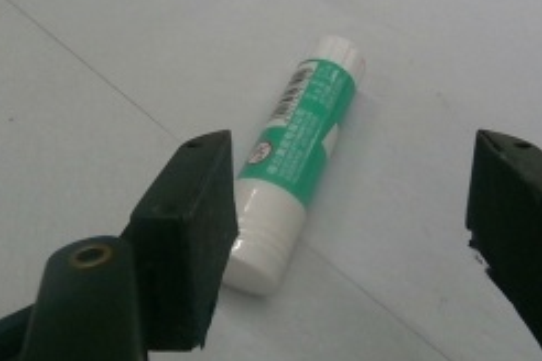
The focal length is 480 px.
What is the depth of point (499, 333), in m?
0.143
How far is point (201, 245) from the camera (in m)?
0.077
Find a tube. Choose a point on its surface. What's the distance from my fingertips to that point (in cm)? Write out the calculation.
Where the fingertips would meet: pixel (347, 168), depth ≈ 11.2 cm
Tube: pixel (298, 159), depth ≈ 15.1 cm
Forward = object depth − fingertip depth = 15.1 − 11.2 = 3.9 cm
Right of the fingertips ≈ -1.2 cm
Down from the fingertips ≈ 0.0 cm
Distance = √(forward² + right² + down²) = √(3.9² + (-1.2)² + 0.0²) = 4.1 cm
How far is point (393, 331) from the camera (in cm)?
14.3
